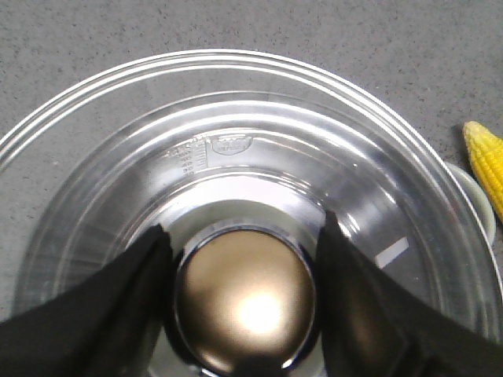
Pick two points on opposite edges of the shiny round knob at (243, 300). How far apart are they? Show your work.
Physical size ≈ 3.7 cm
Endpoints: (176, 311), (315, 290)
Size in the image = √((315 - 176)² + (311 - 290)²) = 141 px
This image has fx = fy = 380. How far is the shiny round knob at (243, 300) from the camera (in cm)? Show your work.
Depth = focal length × physical size / size in the image = 380 × 3.7 / 141 = 10.0 cm
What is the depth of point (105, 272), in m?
0.088
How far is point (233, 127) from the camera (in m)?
0.178
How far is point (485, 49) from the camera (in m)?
0.451
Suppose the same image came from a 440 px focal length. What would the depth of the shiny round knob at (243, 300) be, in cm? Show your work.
Depth = focal length × physical size / size in the image = 440 × 3.7 / 141 = 11.5 cm
